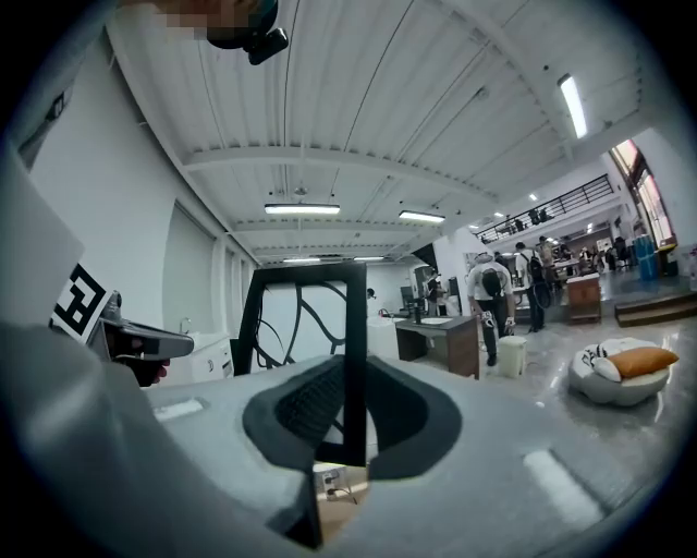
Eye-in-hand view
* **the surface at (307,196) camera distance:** 9.1 ft
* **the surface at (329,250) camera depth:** 18.3 ft
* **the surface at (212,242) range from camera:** 9.5 ft
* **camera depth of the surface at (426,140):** 5.7 ft
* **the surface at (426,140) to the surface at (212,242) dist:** 14.1 ft
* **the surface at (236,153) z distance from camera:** 4.8 ft
